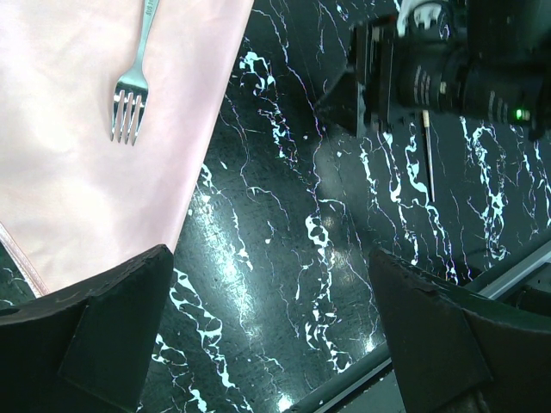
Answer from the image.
Q1. distance from camera to the spot at [72, 277]?
A1. Looks like 0.294 meters.

Q2. Does the spot at [511, 40] fall at a range of less than 0.1 meters from the camera?
A2. No

Q3. Tell me the distance from the viewpoint to the spot at [115, 46].
A3. I'd say 0.302 meters.

Q4. Distance between the spot at [115, 46] and the spot at [300, 398] please
A4. Close to 0.425 meters.

Q5. Tell me by how much the spot at [393, 199] is farther from the camera than the spot at [78, 64].
A5. Roughly 0.151 meters farther from the camera.

Q6. The spot at [447, 204] or the spot at [300, 398]: which one is farther away from the camera?
A6. The spot at [447, 204].

Q7. Length of the straight line joining the spot at [78, 64] and the spot at [447, 204]?
A7. Best guess: 0.478 meters.

